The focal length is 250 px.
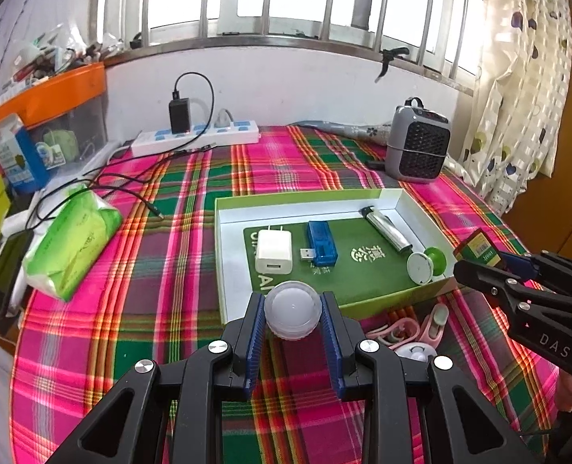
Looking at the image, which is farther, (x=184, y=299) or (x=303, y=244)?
(x=303, y=244)

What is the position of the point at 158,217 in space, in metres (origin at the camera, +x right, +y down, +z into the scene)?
(-0.158, -0.018, 0.277)

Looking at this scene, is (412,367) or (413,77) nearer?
(412,367)

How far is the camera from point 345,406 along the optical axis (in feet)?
0.47

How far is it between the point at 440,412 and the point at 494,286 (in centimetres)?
11.0

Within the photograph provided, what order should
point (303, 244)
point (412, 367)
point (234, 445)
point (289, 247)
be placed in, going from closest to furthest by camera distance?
point (412, 367)
point (234, 445)
point (289, 247)
point (303, 244)

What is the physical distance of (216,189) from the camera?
320 millimetres

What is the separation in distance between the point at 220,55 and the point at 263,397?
1.957 ft

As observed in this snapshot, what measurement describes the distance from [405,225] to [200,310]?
26.4cm

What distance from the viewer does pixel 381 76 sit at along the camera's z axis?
0.50 m

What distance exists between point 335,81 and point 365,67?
0.09m

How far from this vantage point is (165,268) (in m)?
0.22

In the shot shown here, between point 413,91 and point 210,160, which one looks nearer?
point 210,160

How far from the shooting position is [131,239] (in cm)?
24.7

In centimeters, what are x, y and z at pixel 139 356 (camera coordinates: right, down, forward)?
(-11.9, 10.0, 15.5)

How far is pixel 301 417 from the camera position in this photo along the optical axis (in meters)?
0.14

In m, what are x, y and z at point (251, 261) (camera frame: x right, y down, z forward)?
(-0.033, 0.029, 0.236)

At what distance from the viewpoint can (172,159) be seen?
39.9 cm

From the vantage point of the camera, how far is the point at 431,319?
18.0 centimetres

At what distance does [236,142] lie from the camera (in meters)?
0.45

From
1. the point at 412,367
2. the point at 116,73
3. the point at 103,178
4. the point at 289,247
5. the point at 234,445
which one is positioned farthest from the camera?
the point at 116,73

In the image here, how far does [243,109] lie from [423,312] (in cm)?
54.0

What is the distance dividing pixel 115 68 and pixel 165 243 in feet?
1.63
